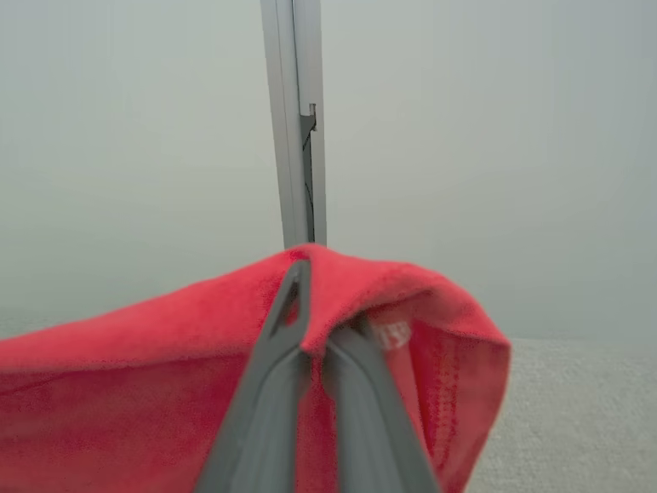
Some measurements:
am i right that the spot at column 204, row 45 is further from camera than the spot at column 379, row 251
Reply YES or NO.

NO.

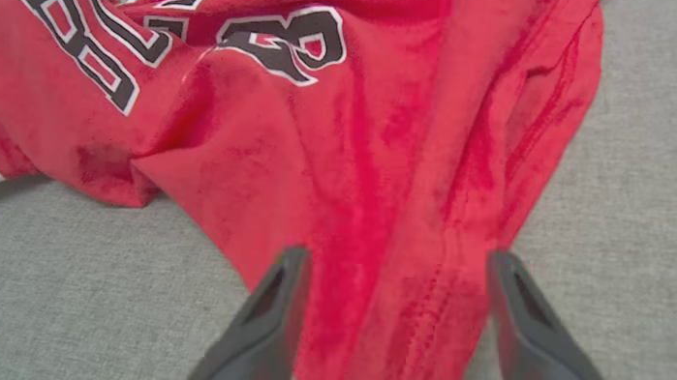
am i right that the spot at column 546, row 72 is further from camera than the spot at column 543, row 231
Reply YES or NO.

YES.

